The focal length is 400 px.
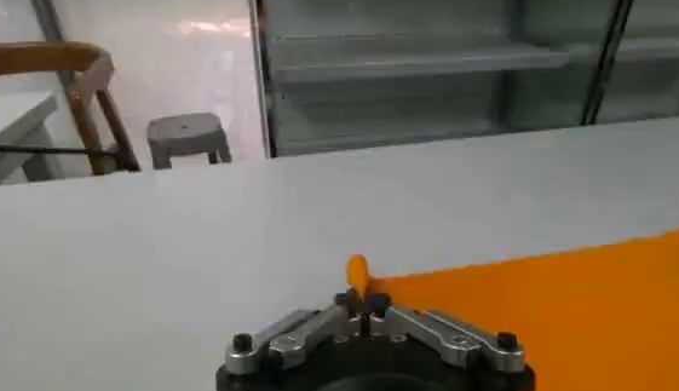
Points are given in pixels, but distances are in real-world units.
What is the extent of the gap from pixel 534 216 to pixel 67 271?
34.0cm

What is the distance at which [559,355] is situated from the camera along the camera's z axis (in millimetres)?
201

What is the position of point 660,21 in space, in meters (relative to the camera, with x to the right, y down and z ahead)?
(1.121, -0.609, 1.400)

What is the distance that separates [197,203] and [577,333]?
0.285 meters

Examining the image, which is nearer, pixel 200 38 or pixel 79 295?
pixel 79 295

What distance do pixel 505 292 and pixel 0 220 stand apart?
381mm

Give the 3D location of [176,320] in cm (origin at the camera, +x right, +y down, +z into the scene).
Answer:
(-9.3, 7.1, 22.5)

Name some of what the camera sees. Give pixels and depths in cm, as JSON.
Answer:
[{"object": "shirt", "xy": [579, 312], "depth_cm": 22.6}]

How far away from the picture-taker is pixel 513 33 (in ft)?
4.807

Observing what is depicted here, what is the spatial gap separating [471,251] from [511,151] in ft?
0.632

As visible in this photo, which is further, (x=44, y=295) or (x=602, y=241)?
(x=602, y=241)

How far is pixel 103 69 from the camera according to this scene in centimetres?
113.6

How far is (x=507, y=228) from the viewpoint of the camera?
300 mm

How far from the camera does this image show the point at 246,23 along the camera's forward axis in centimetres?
148.5

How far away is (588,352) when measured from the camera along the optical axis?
0.202m

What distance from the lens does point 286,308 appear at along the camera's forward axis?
23.2 centimetres

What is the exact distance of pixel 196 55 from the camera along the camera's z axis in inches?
59.76

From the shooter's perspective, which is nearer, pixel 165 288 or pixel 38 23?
pixel 165 288
